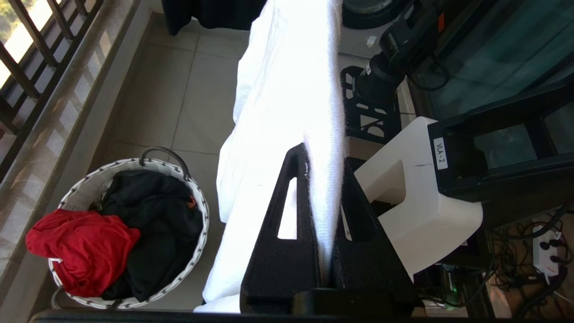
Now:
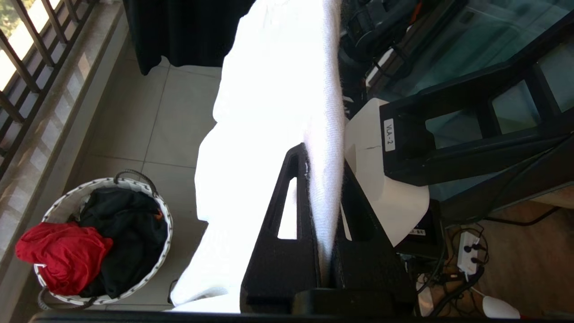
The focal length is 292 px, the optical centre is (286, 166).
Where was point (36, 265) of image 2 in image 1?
[50, 260]
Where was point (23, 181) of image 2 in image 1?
[38, 164]
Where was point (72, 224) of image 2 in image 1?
[92, 211]
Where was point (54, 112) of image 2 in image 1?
[74, 90]
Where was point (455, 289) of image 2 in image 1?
[535, 293]
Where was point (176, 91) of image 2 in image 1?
[203, 74]
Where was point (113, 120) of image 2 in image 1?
[137, 104]
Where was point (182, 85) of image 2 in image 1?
[210, 67]
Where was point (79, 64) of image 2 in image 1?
[100, 40]
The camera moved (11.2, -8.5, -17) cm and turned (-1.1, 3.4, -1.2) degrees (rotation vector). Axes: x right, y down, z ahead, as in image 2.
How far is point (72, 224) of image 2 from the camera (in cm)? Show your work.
Match in image 1: (92, 211)
Lens distortion: small
Without the rotation = (92, 211) rotated by (1.1, -3.4, 1.2) degrees = (66, 203)
Shift in y = 203 - 224 = -21 px
Pixels from centre = 203 - 166 = 37 px
Depth = (focal length × move down - pixels from centre × move ahead) / shift = (292 × (-8.5) - 37 × (-17)) / (-21) = (-2482 - (-629)) / (-21) = -1853 / (-21) = 88.2 cm
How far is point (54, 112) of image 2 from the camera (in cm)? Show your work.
Match in image 1: (74, 90)
Lens distortion: small
Without the rotation = (74, 90) rotated by (1.1, -3.4, 1.2) degrees = (47, 75)
Shift in y = 75 - 112 = -37 px
Pixels from centre = 75 - 166 = -91 px
Depth = (focal length × move down - pixels from centre × move ahead) / shift = (292 × (-8.5) - (-91) × (-17)) / (-37) = (-2482 - 1547) / (-37) = -4029 / (-37) = 108.9 cm
